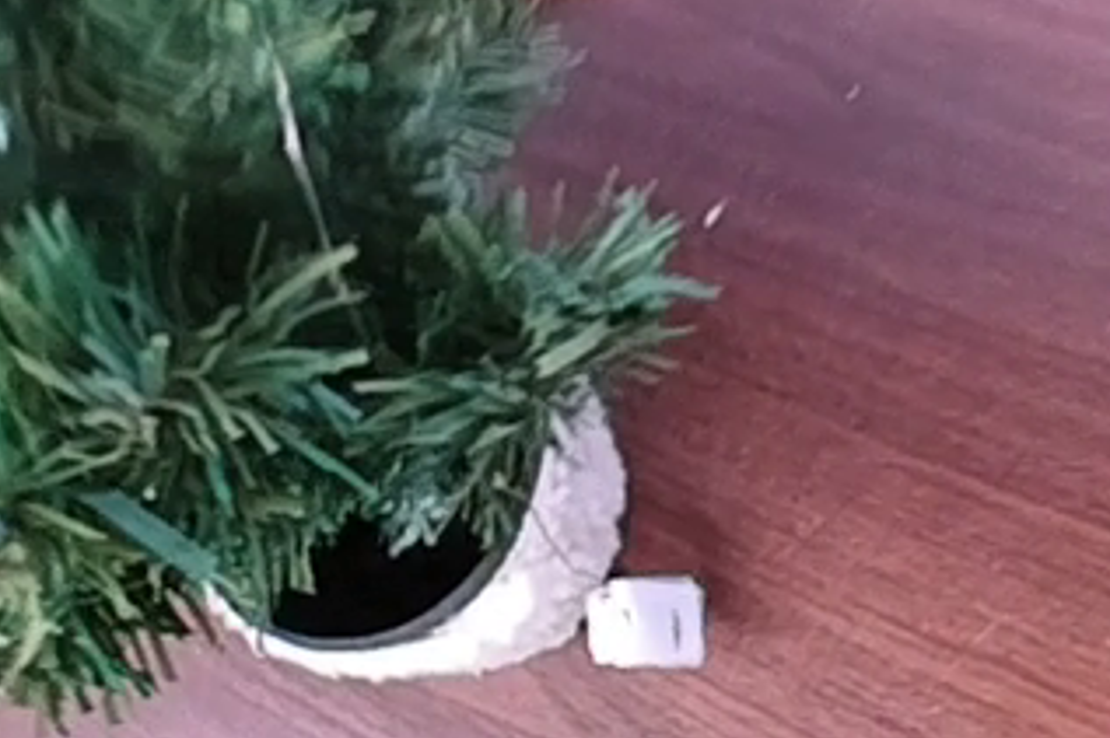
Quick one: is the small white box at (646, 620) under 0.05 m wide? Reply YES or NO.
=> YES
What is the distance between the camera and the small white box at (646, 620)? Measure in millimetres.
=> roughly 260 mm
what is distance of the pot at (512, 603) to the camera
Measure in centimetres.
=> roughly 23.8 cm
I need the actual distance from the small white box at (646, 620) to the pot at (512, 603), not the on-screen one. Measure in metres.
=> roughly 0.037 m
